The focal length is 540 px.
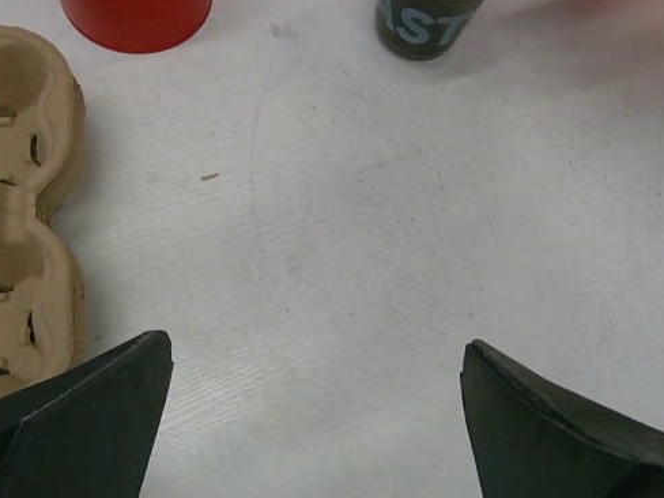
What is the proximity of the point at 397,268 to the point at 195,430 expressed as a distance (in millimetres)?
161

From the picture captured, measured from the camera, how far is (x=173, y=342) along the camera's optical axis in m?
0.32

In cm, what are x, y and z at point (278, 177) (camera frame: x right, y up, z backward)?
(-3.6, 4.7, -36.3)

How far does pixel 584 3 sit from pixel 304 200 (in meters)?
0.30

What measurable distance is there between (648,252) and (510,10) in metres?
0.22

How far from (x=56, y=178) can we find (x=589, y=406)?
10.71 inches

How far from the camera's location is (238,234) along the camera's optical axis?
0.34 meters

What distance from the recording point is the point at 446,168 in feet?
1.26

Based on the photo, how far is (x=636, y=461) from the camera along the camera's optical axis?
6.4 centimetres

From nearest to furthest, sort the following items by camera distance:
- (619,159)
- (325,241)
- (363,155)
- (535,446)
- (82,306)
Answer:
(535,446), (82,306), (325,241), (363,155), (619,159)

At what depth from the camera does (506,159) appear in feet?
1.29

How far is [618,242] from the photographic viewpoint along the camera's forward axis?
381 millimetres

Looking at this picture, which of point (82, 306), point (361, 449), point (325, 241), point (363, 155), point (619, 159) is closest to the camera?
point (82, 306)

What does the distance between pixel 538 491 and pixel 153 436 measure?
93 mm

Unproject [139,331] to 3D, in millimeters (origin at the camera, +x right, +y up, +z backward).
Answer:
(-115, -49, -316)

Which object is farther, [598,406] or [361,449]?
[361,449]

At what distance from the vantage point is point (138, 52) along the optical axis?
37.8cm

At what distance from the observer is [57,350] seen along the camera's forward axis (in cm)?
24.5

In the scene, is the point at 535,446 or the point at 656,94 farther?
the point at 656,94

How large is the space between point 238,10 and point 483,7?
7.62 inches

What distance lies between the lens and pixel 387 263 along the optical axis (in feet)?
1.16

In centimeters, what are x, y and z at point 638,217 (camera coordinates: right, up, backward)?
(22.5, 2.3, -39.1)

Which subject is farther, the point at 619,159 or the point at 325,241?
the point at 619,159
